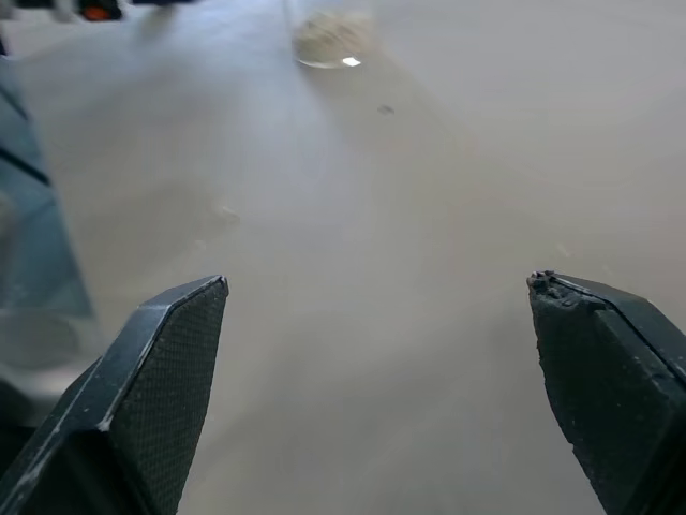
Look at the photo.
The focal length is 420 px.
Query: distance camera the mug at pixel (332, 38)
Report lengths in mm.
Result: about 279 millimetres
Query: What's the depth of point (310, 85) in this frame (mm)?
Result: about 273 millimetres
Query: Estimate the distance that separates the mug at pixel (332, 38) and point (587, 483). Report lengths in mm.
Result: about 279 millimetres
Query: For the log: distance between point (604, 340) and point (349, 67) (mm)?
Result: about 260 millimetres
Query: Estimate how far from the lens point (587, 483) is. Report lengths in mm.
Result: about 80 millimetres
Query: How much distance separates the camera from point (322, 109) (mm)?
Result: about 248 millimetres
